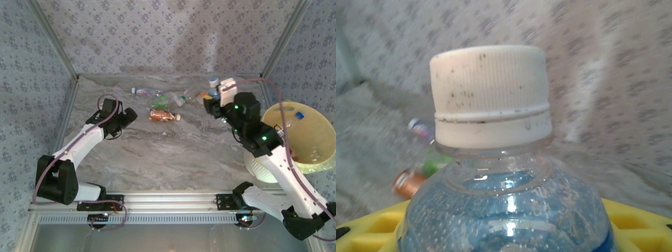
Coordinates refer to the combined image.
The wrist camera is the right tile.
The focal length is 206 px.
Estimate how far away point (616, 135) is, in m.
0.601
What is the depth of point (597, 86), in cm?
53.4
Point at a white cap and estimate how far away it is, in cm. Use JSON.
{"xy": [491, 102], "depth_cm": 7.5}
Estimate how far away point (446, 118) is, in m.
0.080
